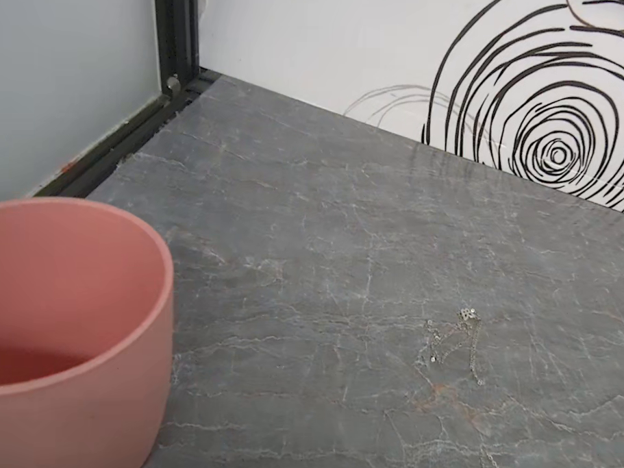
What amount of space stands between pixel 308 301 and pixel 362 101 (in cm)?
28.9

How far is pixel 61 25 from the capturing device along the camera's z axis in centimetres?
40.2

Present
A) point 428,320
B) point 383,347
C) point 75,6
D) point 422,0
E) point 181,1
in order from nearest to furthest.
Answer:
point 383,347, point 428,320, point 75,6, point 422,0, point 181,1

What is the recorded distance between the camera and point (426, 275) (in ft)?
1.149

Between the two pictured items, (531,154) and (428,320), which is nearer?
(428,320)

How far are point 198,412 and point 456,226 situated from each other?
25.1cm

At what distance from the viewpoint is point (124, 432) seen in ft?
0.627

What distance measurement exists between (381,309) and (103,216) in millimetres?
185

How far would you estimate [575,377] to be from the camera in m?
0.294

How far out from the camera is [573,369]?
0.299 metres

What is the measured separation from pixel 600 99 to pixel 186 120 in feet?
1.391

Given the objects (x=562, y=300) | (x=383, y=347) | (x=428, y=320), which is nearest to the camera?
(x=383, y=347)

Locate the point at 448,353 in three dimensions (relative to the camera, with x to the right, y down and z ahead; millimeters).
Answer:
(94, 77, 300)

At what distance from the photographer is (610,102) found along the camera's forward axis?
1.474ft

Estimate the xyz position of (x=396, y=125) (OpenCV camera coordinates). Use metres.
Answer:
(0.103, -0.120, 0.536)

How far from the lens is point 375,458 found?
247 mm

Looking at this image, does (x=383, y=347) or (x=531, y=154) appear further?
(x=531, y=154)

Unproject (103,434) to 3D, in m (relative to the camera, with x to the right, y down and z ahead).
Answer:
(-0.068, 0.065, 0.181)

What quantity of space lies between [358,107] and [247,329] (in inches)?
12.66

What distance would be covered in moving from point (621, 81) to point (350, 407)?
16.99 inches

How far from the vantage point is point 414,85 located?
19.96 inches

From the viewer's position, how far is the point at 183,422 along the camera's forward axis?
10.04 inches

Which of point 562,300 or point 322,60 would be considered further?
point 322,60
